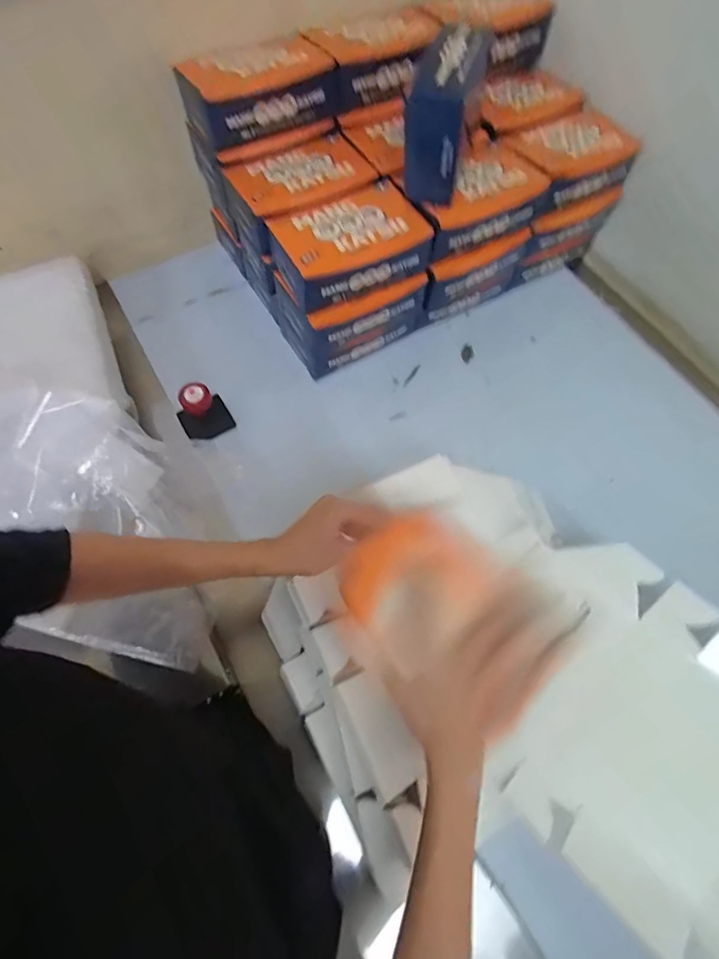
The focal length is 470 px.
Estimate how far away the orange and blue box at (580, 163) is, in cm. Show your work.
Edges: (505, 137), (639, 151)
Physical size ≈ 19.0 cm
Apparent size = √((639 − 505)² + (151 − 137)²) = 135 px
Distance from the camera = focal length × physical size ÷ apparent size = 470 × 19.0 ÷ 135 = 66.1 cm
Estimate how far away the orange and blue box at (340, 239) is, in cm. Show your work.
Edges: (278, 272), (426, 219)
Physical size ≈ 19.5 cm
Apparent size = √((426 − 278)² + (272 − 219)²) = 157 px
Distance from the camera = focal length × physical size ÷ apparent size = 470 × 19.5 ÷ 157 = 58.4 cm
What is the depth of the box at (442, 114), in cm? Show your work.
Edges: (465, 23), (414, 203)
Physical size ≈ 21.8 cm
Apparent size = √((465 − 414)² + (203 − 23)²) = 187 px
Distance from the camera = focal length × physical size ÷ apparent size = 470 × 21.8 ÷ 187 = 54.8 cm
